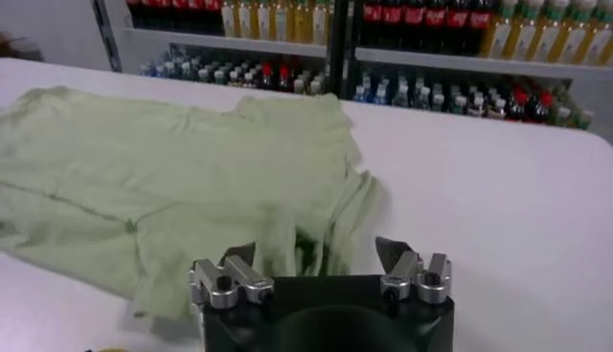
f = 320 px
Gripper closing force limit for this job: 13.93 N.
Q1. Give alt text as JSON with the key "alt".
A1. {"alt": "A robot gripper over a white table with a crumpled piece of cloth, in front of shelves of bottles"}

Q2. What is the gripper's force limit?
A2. The gripper's closing force limit is 13.93 N.

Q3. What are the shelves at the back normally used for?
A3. They are normally used for storing and displaying items such as drinks.

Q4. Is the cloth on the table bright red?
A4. No, it's pale green.

Q5. Please report the distance between the lens and the point at (562, 192).
A5. Maybe 0.370 metres.

